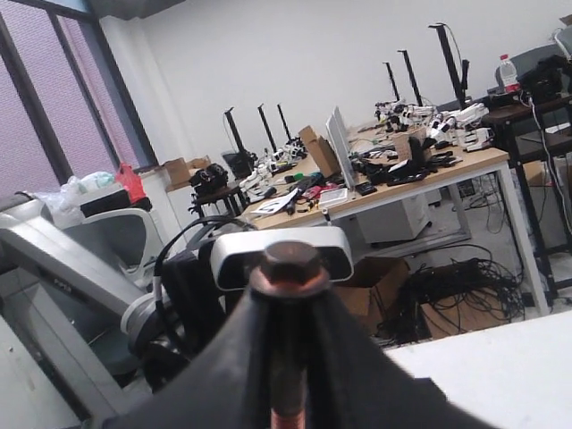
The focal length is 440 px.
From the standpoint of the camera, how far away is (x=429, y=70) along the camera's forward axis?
4459 mm

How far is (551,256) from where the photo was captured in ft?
7.507

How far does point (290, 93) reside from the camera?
15.704ft

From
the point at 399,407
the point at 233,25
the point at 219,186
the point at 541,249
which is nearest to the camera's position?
the point at 399,407

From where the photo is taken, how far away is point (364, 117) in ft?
15.507

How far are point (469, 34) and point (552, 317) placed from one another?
14.018 ft

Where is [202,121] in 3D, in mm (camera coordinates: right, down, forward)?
(-975, -849, 5053)

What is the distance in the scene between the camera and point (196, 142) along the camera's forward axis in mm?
5130

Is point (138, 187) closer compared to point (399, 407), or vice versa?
point (399, 407)

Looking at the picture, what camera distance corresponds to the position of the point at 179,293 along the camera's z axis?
0.313m

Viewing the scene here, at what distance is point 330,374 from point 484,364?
0.633 m

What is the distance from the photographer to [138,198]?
11.269ft

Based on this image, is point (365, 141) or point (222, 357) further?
point (365, 141)

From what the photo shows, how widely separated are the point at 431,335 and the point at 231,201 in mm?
1417

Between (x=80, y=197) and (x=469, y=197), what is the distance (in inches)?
118.10

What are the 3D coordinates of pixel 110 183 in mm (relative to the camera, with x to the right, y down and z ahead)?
(-1404, -87, 3495)

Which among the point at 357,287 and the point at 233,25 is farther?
the point at 233,25

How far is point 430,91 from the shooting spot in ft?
14.867

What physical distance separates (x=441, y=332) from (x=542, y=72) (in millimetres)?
1154

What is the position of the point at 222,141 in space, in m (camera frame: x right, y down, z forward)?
(-0.740, -0.614, 5.062)

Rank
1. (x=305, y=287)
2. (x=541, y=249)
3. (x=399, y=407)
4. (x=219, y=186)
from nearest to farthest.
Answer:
(x=399, y=407) < (x=305, y=287) < (x=541, y=249) < (x=219, y=186)

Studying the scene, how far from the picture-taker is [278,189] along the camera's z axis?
2.560m

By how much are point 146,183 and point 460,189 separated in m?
2.999
